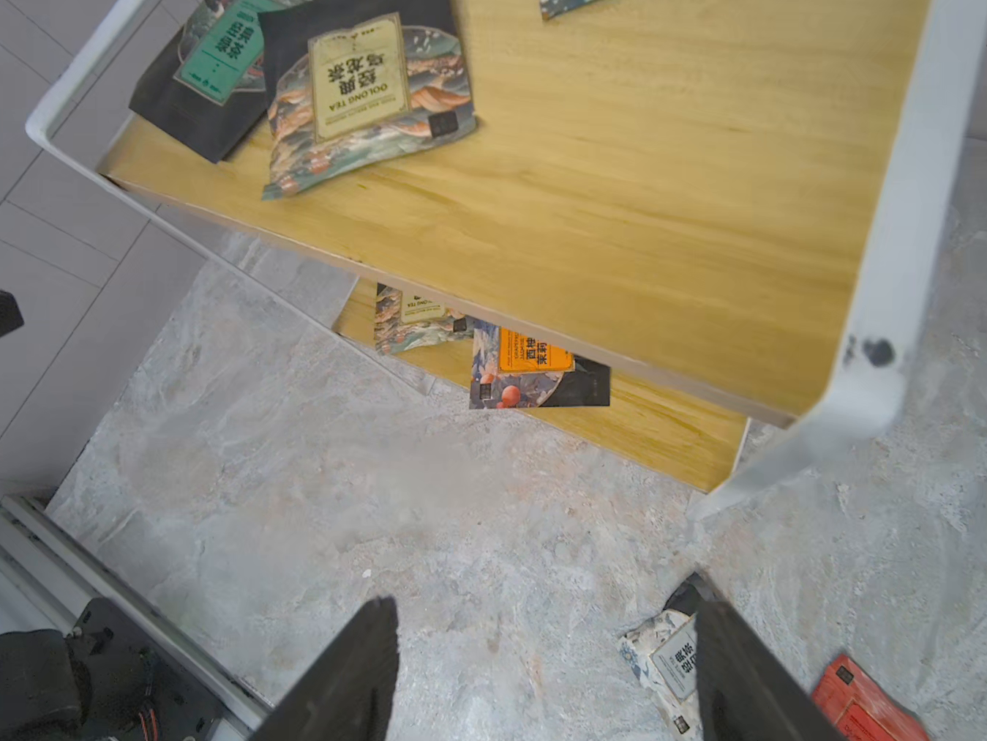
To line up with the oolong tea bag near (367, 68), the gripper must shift left.
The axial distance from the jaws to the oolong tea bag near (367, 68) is 6 in.
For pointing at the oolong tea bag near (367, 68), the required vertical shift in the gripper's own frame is up.
